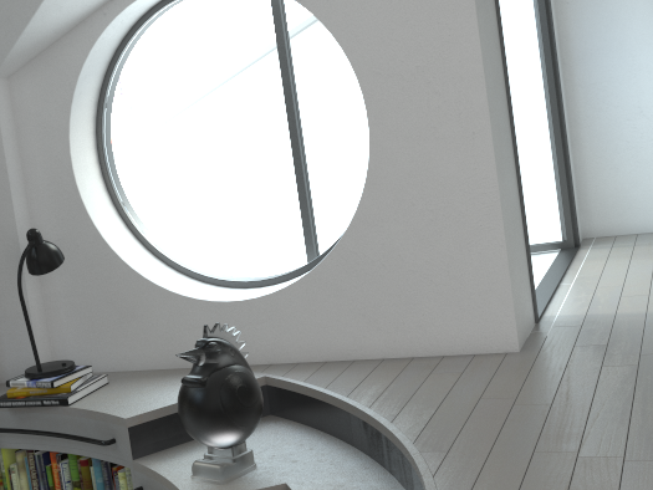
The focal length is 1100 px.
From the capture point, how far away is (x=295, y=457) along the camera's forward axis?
4204mm

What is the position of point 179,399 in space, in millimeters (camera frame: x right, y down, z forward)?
(-538, 567, 4027)

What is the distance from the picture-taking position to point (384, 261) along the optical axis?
4774 millimetres

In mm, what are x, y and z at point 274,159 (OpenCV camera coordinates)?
(-1202, -1955, 25240)

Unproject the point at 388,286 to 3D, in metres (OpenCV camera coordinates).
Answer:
(0.26, 0.18, 4.79)

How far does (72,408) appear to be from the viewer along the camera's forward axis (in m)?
4.67

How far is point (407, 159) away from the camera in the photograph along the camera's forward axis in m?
4.67

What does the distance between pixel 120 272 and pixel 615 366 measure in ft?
7.43

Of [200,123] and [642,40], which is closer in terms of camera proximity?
[642,40]

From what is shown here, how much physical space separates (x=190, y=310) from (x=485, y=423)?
179cm

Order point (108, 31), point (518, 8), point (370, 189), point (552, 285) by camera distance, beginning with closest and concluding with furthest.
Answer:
point (370, 189)
point (108, 31)
point (552, 285)
point (518, 8)

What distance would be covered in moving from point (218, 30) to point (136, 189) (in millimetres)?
12320

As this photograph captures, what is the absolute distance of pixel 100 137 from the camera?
17.7ft

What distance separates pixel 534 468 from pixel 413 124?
179cm

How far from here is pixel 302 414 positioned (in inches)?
181

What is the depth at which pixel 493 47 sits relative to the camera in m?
4.80

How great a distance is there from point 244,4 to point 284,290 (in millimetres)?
32527

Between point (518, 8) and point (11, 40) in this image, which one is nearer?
point (11, 40)

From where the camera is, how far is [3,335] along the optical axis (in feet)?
17.3

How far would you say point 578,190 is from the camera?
24.5 feet

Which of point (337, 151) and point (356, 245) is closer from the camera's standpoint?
point (356, 245)

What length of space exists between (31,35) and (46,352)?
1.55m

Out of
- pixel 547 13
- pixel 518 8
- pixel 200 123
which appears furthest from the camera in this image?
pixel 518 8
